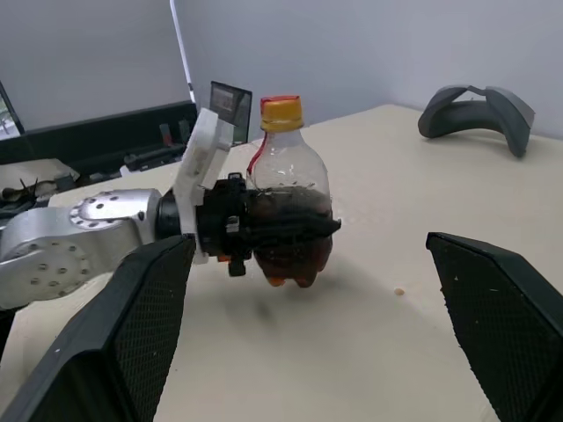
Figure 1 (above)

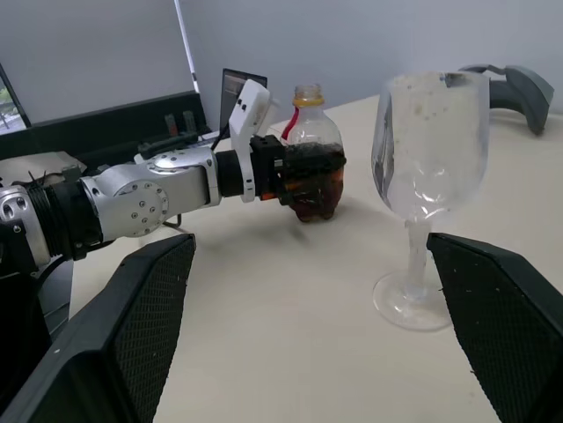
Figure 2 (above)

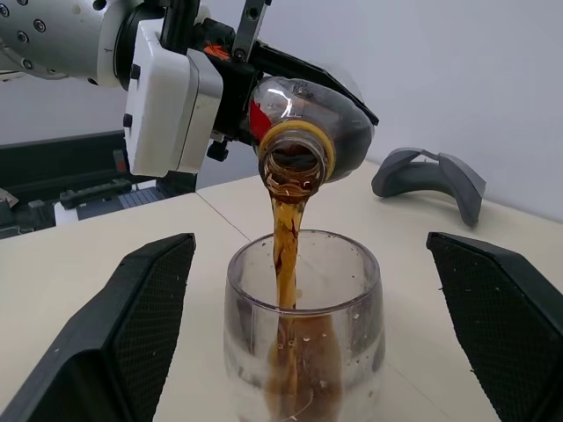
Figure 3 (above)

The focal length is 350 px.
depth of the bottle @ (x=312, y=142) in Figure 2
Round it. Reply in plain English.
From where the picture was taken, the bottle @ (x=312, y=142) in Figure 2 is about 38 cm away.
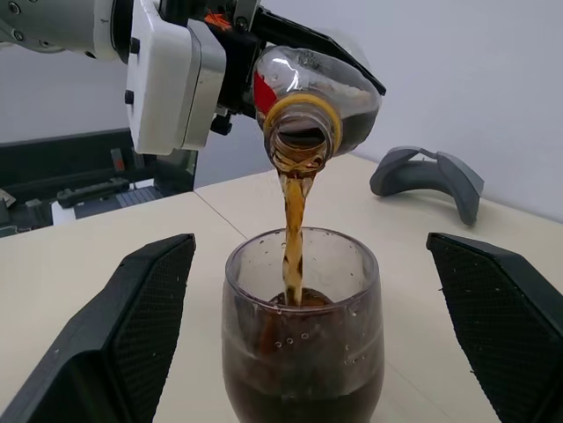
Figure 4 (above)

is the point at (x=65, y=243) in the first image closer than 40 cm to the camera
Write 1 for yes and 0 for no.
1
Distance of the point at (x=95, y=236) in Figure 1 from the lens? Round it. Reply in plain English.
The range from the camera to the point at (x=95, y=236) in Figure 1 is 24 cm.
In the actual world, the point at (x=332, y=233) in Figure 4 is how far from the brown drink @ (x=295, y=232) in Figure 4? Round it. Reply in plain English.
The distance separating the point at (x=332, y=233) in Figure 4 and the brown drink @ (x=295, y=232) in Figure 4 is roughly 2 cm.
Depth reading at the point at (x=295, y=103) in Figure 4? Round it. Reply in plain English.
The camera sees the point at (x=295, y=103) in Figure 4 at a depth of 13 cm.
